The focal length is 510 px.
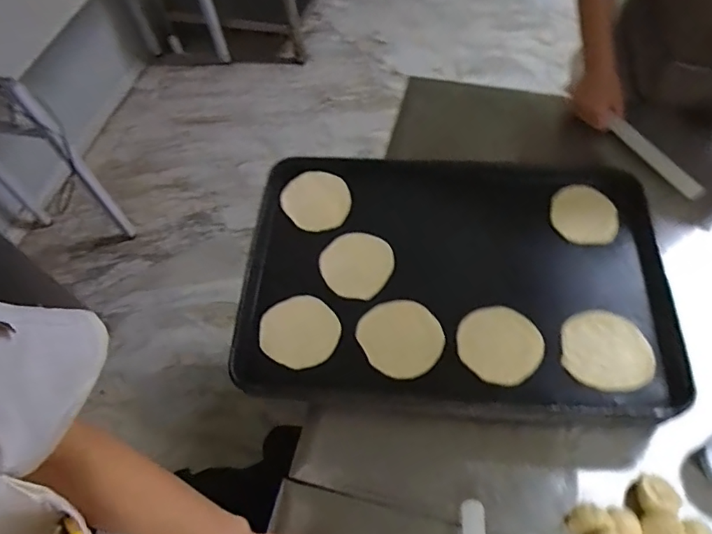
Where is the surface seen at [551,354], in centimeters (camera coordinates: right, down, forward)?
(26.3, 11.8, 68.4)

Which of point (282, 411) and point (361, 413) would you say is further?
point (282, 411)

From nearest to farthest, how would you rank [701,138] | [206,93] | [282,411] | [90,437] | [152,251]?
[90,437], [701,138], [282,411], [152,251], [206,93]

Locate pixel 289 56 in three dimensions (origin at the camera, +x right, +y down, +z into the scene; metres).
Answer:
(-0.267, -0.841, 2.032)

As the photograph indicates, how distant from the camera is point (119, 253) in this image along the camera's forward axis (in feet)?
5.326

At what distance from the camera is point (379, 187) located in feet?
2.641

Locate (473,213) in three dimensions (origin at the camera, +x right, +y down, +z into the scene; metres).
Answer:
(0.182, -0.083, 0.789)

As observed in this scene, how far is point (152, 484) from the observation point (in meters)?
0.465

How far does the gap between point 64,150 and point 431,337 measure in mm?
1200

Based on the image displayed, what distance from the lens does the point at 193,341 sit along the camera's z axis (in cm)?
147.1

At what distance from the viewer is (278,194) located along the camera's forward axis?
0.820m

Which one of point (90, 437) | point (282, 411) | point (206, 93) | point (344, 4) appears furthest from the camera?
point (344, 4)

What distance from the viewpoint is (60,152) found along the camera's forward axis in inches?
54.92

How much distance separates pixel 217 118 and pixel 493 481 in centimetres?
162.3

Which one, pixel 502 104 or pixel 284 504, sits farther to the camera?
pixel 502 104

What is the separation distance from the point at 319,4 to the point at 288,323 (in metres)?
1.951

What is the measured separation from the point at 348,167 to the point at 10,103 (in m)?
0.850

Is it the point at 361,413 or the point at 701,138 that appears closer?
the point at 361,413

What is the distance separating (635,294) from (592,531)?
333 mm

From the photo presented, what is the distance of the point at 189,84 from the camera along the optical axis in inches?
76.16

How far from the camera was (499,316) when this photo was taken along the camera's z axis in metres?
0.700

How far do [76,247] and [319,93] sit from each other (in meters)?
1.001

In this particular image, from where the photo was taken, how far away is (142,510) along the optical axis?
46.1 cm
